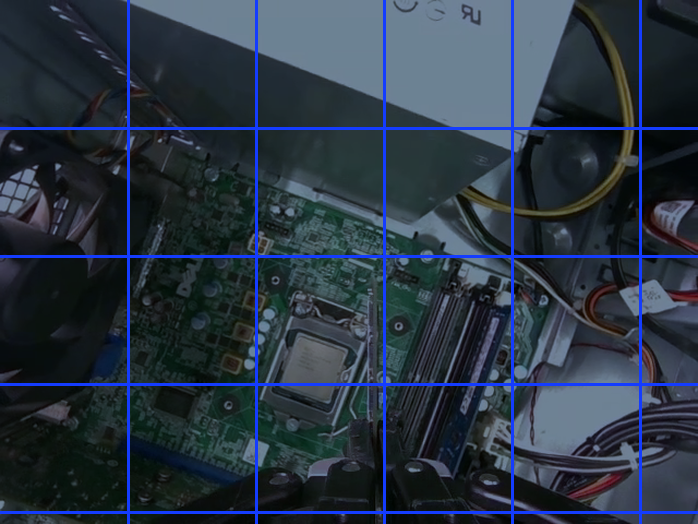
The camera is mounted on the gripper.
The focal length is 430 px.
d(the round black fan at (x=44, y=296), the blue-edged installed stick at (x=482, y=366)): 195 millimetres
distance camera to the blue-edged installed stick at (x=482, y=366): 226 millimetres
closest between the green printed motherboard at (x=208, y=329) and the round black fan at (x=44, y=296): the round black fan
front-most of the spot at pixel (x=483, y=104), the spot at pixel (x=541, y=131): the spot at pixel (x=483, y=104)
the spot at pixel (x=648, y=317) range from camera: 187 millimetres
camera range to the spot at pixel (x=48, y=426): 222 millimetres
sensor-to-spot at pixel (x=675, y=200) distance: 198 millimetres
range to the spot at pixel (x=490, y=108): 109 millimetres
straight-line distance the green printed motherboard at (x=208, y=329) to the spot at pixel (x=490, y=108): 193 millimetres
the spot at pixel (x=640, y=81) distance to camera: 207 millimetres
